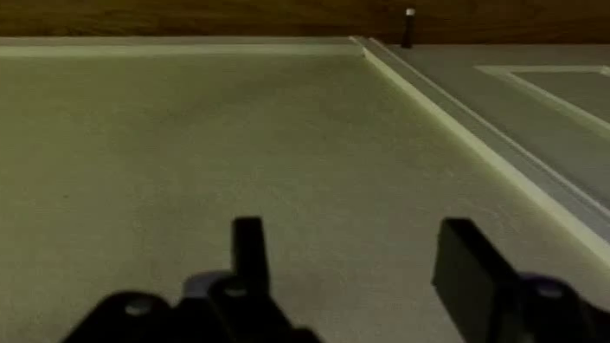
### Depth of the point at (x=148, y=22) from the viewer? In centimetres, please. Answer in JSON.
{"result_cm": 84}

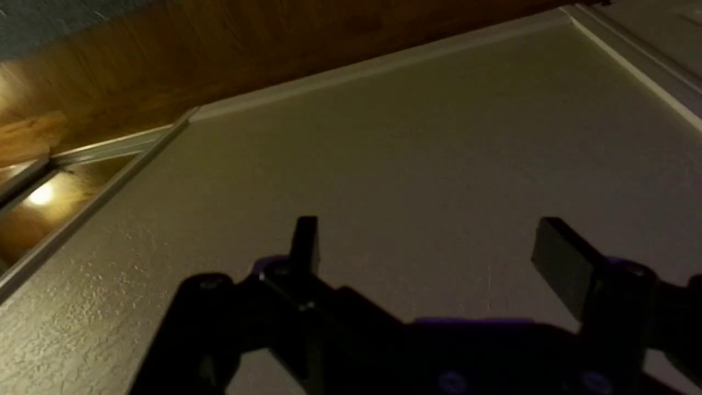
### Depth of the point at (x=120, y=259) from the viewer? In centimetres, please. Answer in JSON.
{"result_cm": 78}

